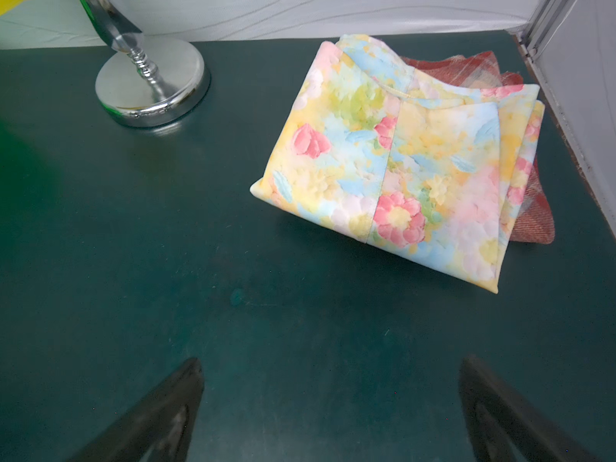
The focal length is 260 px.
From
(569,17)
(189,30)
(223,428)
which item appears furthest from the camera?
(189,30)

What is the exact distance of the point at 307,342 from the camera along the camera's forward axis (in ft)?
0.796

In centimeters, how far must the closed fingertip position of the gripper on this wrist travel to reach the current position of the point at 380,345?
16.1

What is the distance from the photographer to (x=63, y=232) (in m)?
0.312

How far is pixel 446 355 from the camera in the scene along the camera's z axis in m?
0.228

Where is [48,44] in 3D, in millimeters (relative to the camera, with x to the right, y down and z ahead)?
(-444, -299, 464)

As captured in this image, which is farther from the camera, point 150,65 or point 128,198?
point 150,65

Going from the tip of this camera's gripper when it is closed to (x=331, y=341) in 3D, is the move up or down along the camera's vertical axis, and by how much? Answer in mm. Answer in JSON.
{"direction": "down", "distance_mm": 46}

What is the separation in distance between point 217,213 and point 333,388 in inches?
8.29

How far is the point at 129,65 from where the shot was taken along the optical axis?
39.5 cm

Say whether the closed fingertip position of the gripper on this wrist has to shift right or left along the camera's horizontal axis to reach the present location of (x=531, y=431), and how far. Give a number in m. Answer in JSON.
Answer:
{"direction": "right", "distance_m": 0.049}

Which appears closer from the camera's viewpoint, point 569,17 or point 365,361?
point 365,361

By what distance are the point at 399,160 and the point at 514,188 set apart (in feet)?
0.381

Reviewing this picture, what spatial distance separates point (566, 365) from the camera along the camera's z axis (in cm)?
21.7

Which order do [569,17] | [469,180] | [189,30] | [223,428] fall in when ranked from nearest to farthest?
[223,428] → [469,180] → [569,17] → [189,30]

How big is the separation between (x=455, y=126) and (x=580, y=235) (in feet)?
0.565

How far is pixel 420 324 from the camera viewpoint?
240mm

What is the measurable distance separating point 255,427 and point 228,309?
9.7cm

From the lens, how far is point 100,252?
29.8 cm

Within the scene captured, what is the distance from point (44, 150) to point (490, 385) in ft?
1.718

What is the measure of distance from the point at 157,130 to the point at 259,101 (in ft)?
0.482

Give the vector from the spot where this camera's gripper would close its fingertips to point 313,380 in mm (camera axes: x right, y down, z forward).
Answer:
(0, 73, 134)

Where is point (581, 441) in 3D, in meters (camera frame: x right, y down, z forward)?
(0.217, 0.156, 0.195)

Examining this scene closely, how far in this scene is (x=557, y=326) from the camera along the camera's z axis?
22.9 centimetres

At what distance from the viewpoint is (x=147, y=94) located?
0.369 m

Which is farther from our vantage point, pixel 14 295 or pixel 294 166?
pixel 14 295

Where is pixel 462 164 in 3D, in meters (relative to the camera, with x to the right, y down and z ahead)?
(0.156, -0.062, 0.251)
